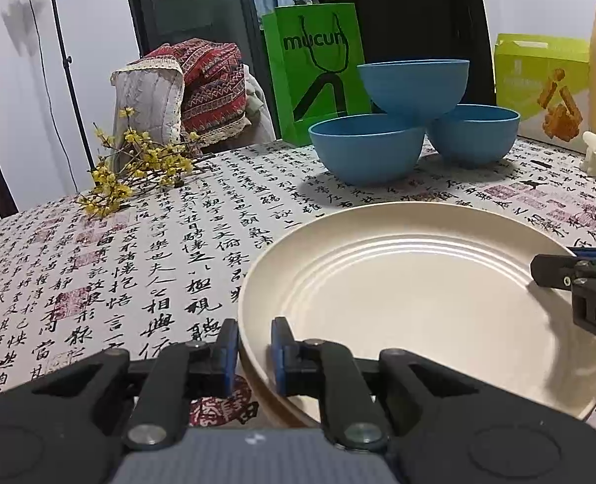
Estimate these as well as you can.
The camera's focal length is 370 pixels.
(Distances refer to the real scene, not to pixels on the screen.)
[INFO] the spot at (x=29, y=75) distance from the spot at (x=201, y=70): 45 inches
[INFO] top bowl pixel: (x=414, y=87)
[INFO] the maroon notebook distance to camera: not visible
